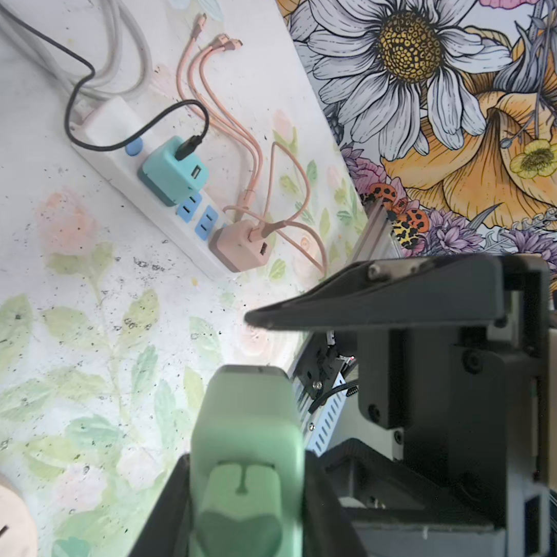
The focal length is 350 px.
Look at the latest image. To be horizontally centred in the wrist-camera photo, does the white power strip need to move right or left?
right
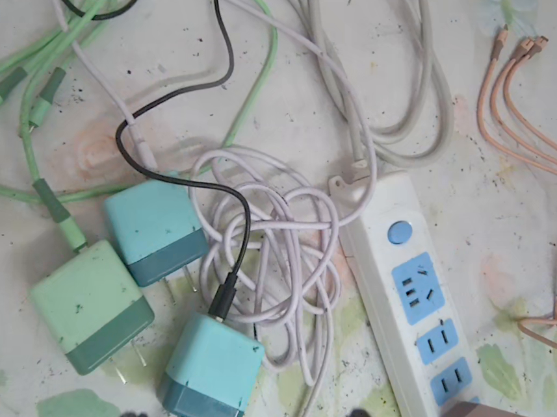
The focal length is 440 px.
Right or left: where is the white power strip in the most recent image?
right
